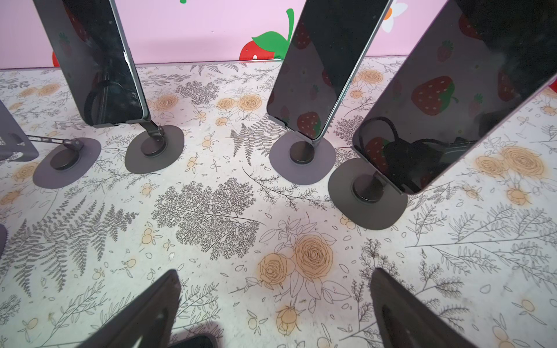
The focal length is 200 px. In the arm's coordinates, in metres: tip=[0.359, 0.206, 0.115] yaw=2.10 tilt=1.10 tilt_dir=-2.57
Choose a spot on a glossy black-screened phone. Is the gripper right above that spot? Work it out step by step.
Glossy black-screened phone: pixel (82, 24)
Going straight down, the gripper lands at: (281, 300)
Gap right in the picture: about -0.184 m
Gap up in the picture: about 0.207 m
Picture right, in the arm's axes = (cos(yaw), sin(yaw)) = (cos(2.10), sin(2.10)) = (-0.505, 0.863)
Picture up, in the arm's axes = (-sin(yaw), cos(yaw)) = (-0.863, -0.505)
Move = gap right * picture right + gap up * picture up = -0.184 * (-0.505, 0.863) + 0.207 * (-0.863, -0.505) = (-0.086, -0.263) m
New position = tip + move = (0.359, 0.206) + (-0.086, -0.263) = (0.273, -0.057) m
Length of the move = sqrt((-0.086)^2 + (-0.263)^2) = 0.277 m
Lined up (within 0.02 m)? 0.277 >= 0.02, so no
